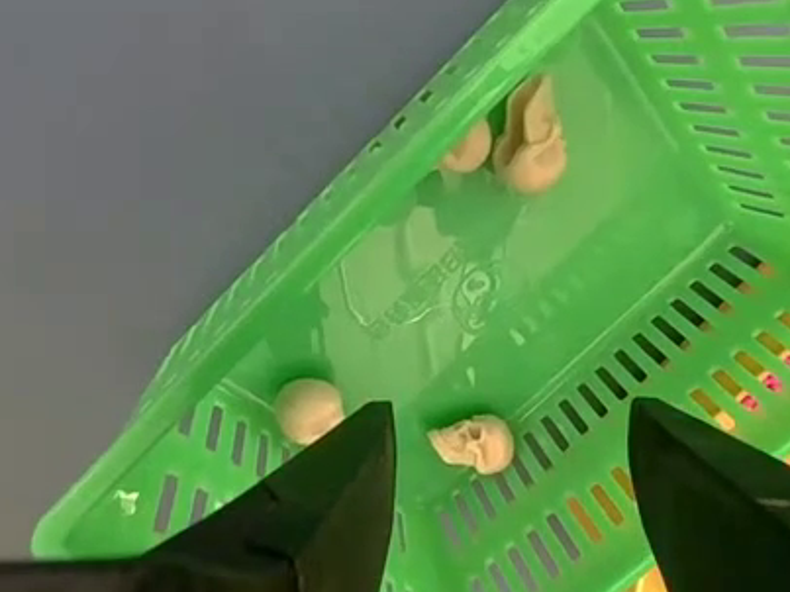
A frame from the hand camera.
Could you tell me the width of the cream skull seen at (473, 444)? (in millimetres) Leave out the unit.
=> 19
